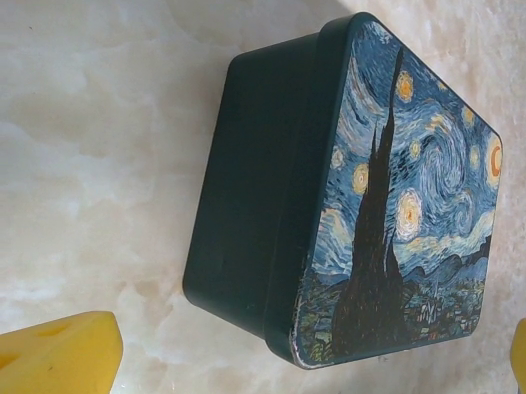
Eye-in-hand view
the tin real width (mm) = 127
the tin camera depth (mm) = 167
